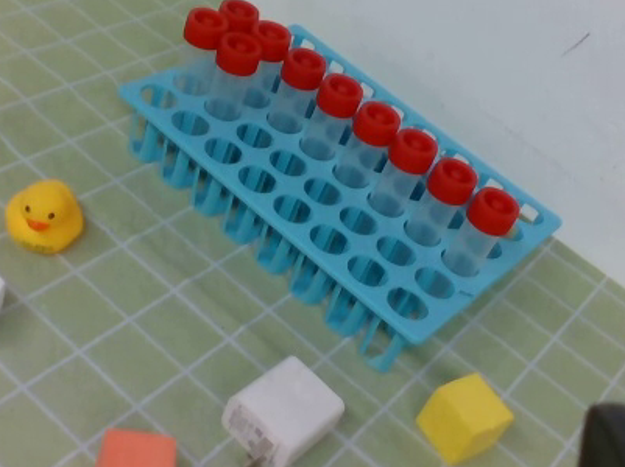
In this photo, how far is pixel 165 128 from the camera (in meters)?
0.643

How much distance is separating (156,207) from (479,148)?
11.30 inches

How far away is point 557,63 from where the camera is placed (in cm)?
71.8

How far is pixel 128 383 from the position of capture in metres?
0.537

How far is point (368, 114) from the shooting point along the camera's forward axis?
2.115 ft

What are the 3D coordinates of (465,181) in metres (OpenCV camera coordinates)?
(0.096, -0.033, 0.597)

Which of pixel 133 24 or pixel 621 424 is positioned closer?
pixel 621 424

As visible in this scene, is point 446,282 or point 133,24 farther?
point 133,24

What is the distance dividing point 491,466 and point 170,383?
20.1cm

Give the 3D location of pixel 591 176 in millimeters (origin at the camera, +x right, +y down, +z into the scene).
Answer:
(213, -44, 735)

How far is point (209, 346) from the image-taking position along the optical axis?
0.576 metres

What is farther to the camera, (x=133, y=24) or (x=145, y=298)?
(x=133, y=24)

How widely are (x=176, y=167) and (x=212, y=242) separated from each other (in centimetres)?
6.3

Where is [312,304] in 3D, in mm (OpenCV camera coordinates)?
(0, 47, 626)

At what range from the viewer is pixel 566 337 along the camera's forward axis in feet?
2.263

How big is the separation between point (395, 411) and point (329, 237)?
0.117 m

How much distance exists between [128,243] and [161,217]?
0.038 m

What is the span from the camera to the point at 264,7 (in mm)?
879

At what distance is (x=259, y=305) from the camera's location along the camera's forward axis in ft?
2.009

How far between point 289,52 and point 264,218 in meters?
0.140

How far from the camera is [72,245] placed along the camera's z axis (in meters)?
0.601

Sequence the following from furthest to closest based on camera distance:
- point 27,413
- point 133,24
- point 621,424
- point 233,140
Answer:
point 133,24, point 233,140, point 27,413, point 621,424

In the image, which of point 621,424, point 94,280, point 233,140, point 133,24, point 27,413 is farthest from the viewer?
point 133,24
